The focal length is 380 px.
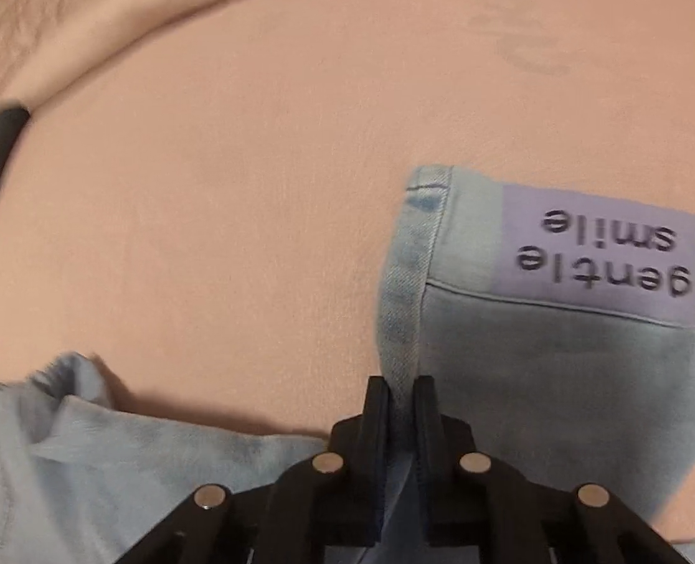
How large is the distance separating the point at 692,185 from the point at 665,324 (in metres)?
0.067

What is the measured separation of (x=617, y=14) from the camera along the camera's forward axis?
6.21 inches

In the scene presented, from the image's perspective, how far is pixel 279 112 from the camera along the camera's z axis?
0.206m

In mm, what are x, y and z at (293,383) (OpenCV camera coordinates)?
(-22, 40, 148)

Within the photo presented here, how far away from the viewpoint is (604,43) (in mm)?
154

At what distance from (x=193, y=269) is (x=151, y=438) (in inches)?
3.32

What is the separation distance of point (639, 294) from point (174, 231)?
8.98 inches

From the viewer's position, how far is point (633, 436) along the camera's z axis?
0.357 feet

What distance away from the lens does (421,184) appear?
16.0cm

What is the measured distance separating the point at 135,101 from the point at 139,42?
0.079 meters

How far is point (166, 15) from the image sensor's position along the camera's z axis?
0.264 m

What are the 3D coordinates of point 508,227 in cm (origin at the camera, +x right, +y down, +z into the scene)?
(6.4, -2.3, 14.6)

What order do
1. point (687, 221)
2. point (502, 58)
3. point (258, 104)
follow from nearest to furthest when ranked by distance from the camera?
1. point (687, 221)
2. point (502, 58)
3. point (258, 104)

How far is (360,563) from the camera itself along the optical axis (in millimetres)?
119

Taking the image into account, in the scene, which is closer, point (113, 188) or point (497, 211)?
point (497, 211)

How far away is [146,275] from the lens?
0.199 metres

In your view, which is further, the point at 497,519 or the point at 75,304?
the point at 75,304

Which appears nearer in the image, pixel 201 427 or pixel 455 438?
pixel 455 438

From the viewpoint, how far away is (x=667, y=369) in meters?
0.110

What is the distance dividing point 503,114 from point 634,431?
14.9 centimetres

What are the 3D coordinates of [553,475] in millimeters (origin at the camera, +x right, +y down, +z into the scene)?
(73, 71, 114)

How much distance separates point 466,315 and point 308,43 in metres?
0.204

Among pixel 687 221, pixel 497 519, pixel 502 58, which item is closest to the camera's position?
pixel 497 519
